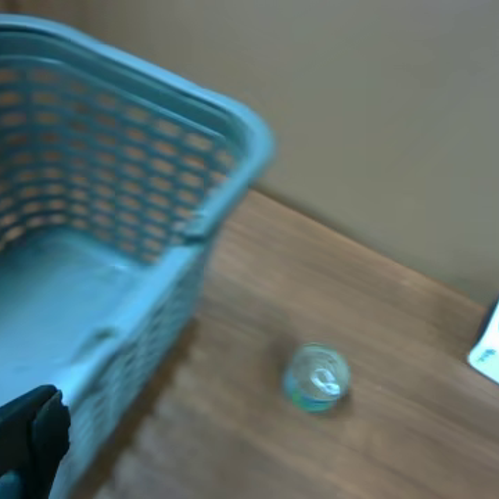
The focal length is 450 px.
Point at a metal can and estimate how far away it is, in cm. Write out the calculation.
Location: (318, 373)
Edges: (292, 400), (338, 354)
Apparent span = sqrt((338 - 292)^2 + (400 - 354)^2) = 65 px
Actual span ≈ 7.8 cm
Depth = focal length * actual span / apparent span = 450 * 7.8 / 65 = 54.0 cm
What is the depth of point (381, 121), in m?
0.63
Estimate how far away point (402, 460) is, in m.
0.52
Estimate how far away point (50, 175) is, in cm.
52.2
